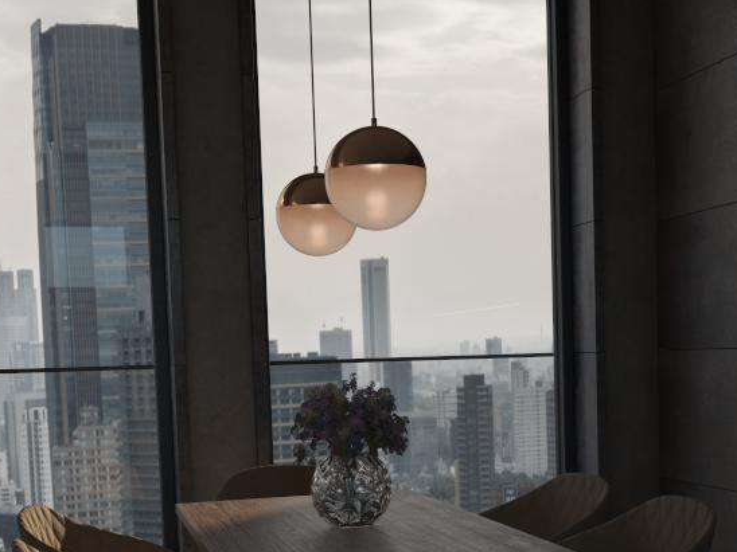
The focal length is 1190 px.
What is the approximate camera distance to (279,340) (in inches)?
213

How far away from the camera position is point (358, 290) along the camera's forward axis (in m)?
5.50

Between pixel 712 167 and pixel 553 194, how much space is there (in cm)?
88

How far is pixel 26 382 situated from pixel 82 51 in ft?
4.67

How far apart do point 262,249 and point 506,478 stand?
5.18 ft

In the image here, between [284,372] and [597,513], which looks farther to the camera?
[284,372]

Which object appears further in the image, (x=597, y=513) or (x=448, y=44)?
(x=448, y=44)

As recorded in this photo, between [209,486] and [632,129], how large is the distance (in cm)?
253

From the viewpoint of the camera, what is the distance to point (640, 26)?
5633 millimetres

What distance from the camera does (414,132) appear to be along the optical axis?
5622mm

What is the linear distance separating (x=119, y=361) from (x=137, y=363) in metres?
0.08

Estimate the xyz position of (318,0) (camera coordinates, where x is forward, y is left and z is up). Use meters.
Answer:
(5.56, 0.22, 1.21)

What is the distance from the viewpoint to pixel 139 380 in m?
5.24

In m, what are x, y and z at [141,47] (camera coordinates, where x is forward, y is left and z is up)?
(5.31, 0.96, 0.96)

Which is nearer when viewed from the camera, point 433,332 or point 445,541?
point 445,541

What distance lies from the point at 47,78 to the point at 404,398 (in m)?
2.06

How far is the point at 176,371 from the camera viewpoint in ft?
16.4

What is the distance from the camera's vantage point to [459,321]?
5.61 meters

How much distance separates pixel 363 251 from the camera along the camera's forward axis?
18.1 ft

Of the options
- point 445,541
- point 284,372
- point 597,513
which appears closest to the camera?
point 445,541

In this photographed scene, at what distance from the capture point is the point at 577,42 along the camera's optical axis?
18.6 ft

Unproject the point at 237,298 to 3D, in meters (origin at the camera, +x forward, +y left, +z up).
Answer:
(5.10, 0.55, -0.10)

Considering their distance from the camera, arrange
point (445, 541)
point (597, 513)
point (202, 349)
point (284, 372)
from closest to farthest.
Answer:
1. point (445, 541)
2. point (597, 513)
3. point (202, 349)
4. point (284, 372)
